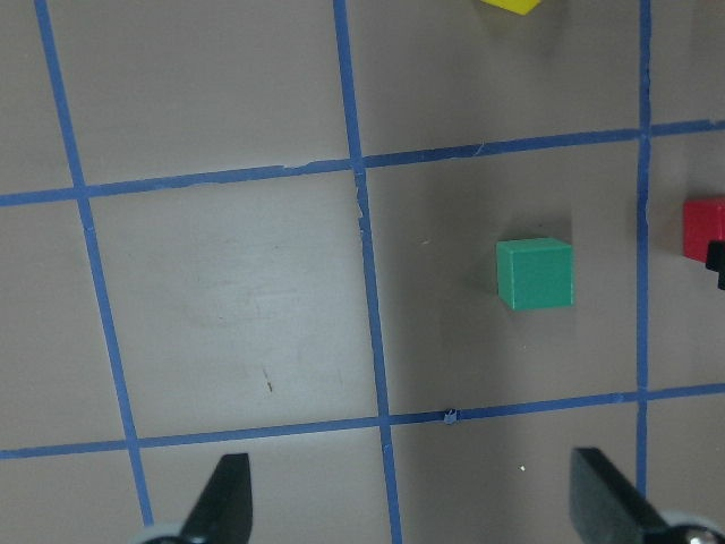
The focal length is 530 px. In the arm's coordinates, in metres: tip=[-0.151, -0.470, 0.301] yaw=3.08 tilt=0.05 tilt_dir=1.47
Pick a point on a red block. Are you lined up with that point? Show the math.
Red block: pixel (704, 215)
Where the gripper would land: (382, 281)
Offset right in the picture ≈ 0.262 m
Offset up in the picture ≈ 0.053 m
Picture right, in the arm's axes = (cos(yaw), sin(yaw)) = (cos(3.08), sin(3.08)) = (-0.998, 0.062)
Picture up, in the arm's axes = (-sin(yaw), cos(yaw)) = (-0.062, -0.998)
Move = offset right × picture right + offset up × picture up = 0.262 × (-0.998, 0.062) + 0.053 × (-0.062, -0.998) = (-0.265, -0.037) m
Target = tip + move = (-0.151, -0.470) + (-0.265, -0.037) = (-0.416, -0.507) m
Distance to move = √((-0.265)² + (-0.037)²) = 0.268 m
Lined up (within 0.02 m)? 0.268 ≥ 0.02, so no
